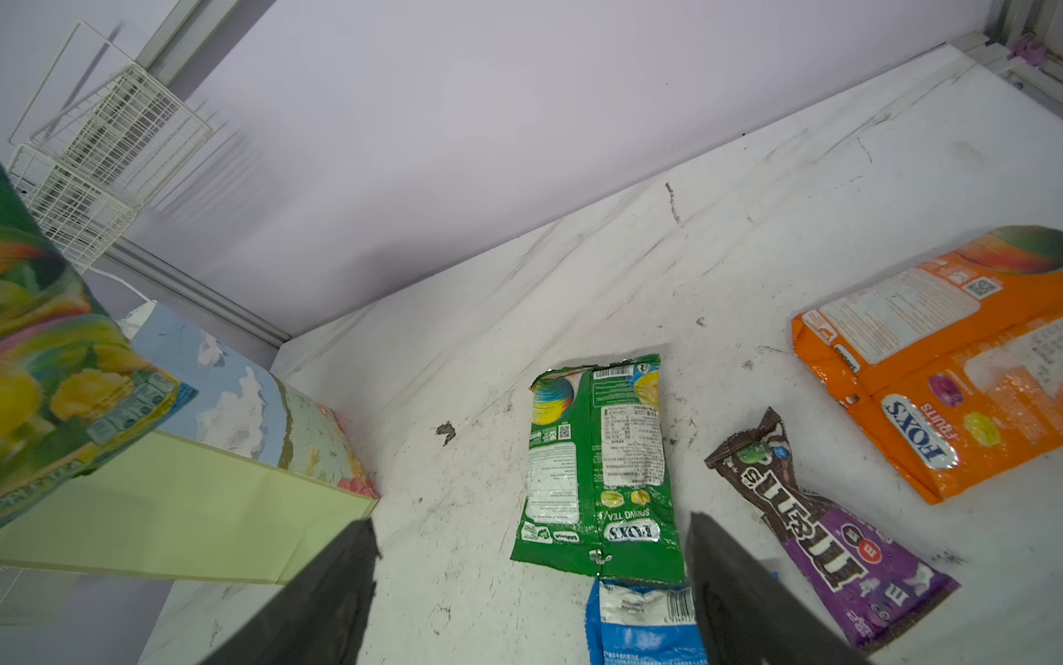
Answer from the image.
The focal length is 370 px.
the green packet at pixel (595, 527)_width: 4.6 inches.
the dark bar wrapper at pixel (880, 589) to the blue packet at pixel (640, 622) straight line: 5.3 inches.
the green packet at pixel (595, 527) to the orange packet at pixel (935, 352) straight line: 9.6 inches.
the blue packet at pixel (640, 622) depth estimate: 9.7 inches.
